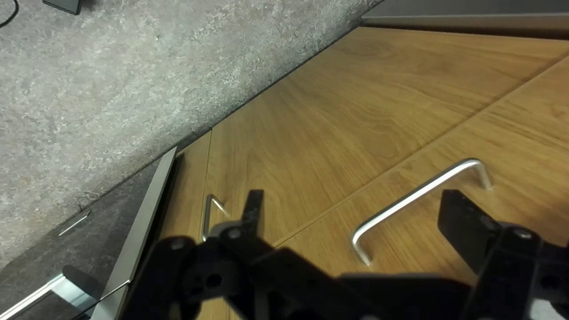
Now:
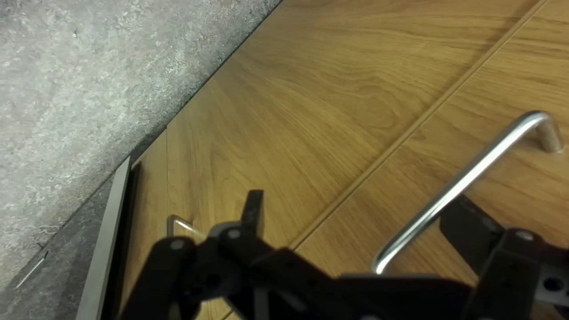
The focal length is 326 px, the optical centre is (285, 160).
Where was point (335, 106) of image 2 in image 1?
[355, 136]
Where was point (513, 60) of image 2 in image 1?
[484, 127]
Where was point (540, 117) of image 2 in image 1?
[474, 162]
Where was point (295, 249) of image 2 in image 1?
[302, 229]
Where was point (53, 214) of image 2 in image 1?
[98, 182]
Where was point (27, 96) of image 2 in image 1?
[106, 80]
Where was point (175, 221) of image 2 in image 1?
[212, 200]
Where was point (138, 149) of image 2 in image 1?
[182, 143]
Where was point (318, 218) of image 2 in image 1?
[323, 211]
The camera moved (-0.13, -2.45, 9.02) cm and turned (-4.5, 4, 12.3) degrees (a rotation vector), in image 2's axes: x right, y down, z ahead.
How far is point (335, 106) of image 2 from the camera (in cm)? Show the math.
Match in image 1: (355, 136)
Lens distortion: small
Without the rotation = (355, 136) rotated by (4.5, -4, -12.3) degrees = (323, 99)
Parallax in x = 323 - 335 = -12 px
Pixels from centre = 323 - 285 = 38 px
Depth = (focal length · move right - pixels from centre · move ahead) / parallax = (326 · (-0.13) - 38 · 9.02) / (-12) = (-42.38 - 342.76) / (-12) = -385.14 / (-12) = 32.1 cm
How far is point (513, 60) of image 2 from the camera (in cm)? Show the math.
Match in image 1: (484, 127)
Lens distortion: small
Without the rotation = (484, 127) rotated by (4.5, -4, -12.3) degrees = (443, 64)
Parallax in x = 443 - 513 = -70 px
Pixels from centre = 443 - 285 = 158 px
Depth = (focal length · move right - pixels from centre · move ahead) / parallax = (326 · (-0.13) - 158 · 9.02) / (-70) = (-42.38 - 1425.16) / (-70) = -1467.54 / (-70) = 21.0 cm
